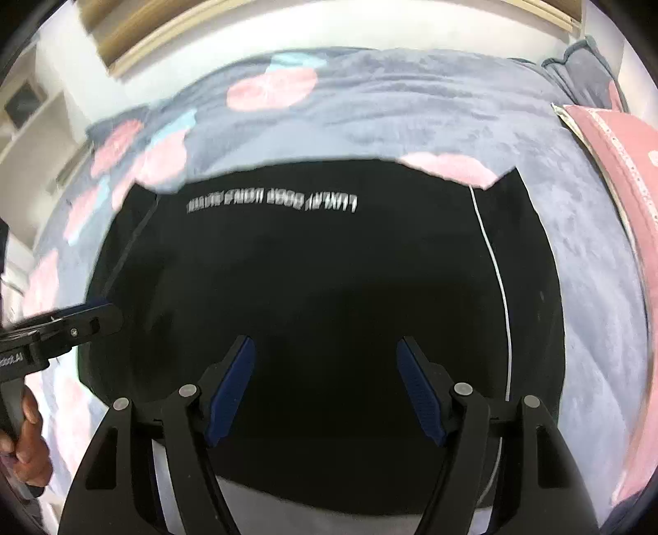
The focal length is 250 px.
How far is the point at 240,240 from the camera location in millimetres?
207

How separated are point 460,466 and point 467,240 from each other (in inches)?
6.66

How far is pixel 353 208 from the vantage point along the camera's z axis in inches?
7.66

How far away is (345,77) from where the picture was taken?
403 millimetres

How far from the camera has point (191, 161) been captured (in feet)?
1.285

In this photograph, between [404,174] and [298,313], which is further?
[404,174]

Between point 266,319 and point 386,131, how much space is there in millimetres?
324

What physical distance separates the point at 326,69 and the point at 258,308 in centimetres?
53.6

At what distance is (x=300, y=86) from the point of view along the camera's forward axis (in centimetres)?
41.9

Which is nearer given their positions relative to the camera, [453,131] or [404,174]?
[404,174]

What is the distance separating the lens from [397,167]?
0.207m

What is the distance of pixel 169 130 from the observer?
478 mm

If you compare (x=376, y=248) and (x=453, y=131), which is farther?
(x=453, y=131)

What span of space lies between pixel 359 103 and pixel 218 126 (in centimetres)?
28.2

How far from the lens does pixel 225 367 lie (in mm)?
85

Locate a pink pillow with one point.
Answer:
(617, 173)

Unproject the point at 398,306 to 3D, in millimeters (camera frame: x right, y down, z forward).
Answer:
(47, 21, 163)

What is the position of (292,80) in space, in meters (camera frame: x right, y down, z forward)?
(-0.076, -0.425, 0.431)
